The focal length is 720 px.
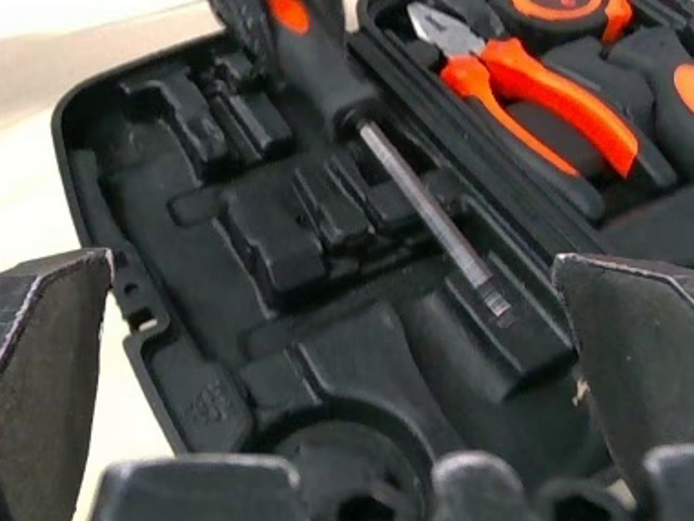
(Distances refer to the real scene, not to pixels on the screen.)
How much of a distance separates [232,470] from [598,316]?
0.199 feet

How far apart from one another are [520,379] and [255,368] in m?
0.083

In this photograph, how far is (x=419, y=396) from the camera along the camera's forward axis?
0.723 feet

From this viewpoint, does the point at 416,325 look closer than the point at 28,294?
No

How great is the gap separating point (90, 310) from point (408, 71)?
0.242m

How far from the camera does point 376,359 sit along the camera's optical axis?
0.227 metres

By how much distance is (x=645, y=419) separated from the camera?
0.083 m

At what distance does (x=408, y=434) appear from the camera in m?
0.213

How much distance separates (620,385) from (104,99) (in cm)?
27.0

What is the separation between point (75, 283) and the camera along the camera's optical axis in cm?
8.6

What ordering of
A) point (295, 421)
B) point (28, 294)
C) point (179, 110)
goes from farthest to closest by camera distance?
point (179, 110)
point (295, 421)
point (28, 294)

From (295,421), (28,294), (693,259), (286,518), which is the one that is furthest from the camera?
(693,259)

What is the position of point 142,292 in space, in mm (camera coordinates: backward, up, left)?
(-235, -10, 67)

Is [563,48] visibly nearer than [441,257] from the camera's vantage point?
No

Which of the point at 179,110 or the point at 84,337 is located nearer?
the point at 84,337

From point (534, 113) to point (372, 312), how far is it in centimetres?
12.3

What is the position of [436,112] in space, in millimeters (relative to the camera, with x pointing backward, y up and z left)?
(-297, 60, -36)

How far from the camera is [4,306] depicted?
6.8cm

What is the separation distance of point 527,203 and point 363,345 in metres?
0.084

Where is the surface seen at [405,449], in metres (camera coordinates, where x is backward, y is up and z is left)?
(-0.214, -0.055, -0.017)

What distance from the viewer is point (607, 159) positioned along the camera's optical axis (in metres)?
0.293

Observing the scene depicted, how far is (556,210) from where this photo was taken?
10.44 inches

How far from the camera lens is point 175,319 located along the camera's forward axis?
234mm
